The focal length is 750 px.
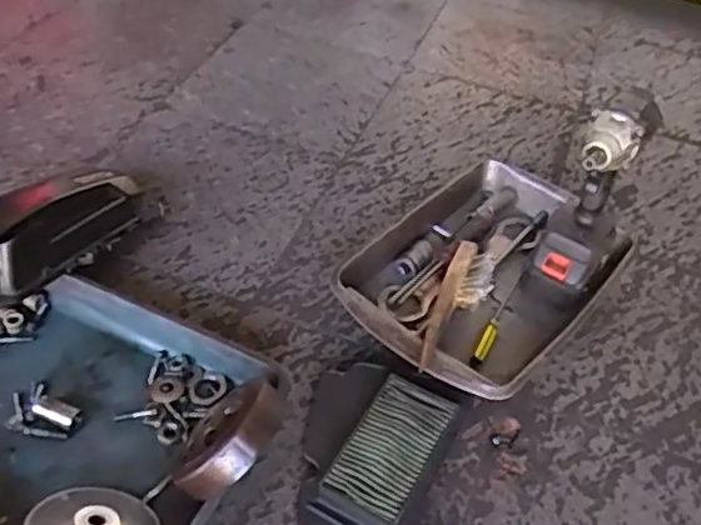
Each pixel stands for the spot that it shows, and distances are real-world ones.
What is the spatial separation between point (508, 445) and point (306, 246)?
0.342 meters

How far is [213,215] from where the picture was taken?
957mm

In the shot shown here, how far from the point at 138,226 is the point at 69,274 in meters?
0.114

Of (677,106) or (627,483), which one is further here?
(677,106)

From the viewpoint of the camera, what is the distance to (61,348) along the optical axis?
78.1 cm

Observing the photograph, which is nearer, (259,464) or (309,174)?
(259,464)

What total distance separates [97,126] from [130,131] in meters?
0.048

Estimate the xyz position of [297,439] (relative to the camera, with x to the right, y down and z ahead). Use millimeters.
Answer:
(-53, 176, 741)

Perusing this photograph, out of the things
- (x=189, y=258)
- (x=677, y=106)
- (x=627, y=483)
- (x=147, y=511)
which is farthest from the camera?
(x=677, y=106)

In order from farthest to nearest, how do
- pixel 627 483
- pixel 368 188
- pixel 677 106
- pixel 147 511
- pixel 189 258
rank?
1. pixel 677 106
2. pixel 368 188
3. pixel 189 258
4. pixel 627 483
5. pixel 147 511

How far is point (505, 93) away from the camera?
1.221 m

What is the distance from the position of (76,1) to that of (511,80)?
765 mm

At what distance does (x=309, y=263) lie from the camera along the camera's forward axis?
0.911 meters

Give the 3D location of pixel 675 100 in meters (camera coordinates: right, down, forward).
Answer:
(0.538, -0.269, 1.239)

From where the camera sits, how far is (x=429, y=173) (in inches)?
41.52

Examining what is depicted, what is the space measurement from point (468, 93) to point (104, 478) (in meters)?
0.817

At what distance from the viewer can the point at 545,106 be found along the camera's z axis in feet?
3.943

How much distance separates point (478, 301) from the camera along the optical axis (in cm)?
83.2

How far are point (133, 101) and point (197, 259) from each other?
345mm

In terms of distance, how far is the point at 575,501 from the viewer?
723mm

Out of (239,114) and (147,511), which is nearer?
(147,511)

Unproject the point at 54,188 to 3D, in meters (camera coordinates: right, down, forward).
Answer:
(-0.324, -0.081, 0.817)

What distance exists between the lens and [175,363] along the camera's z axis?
78.3cm
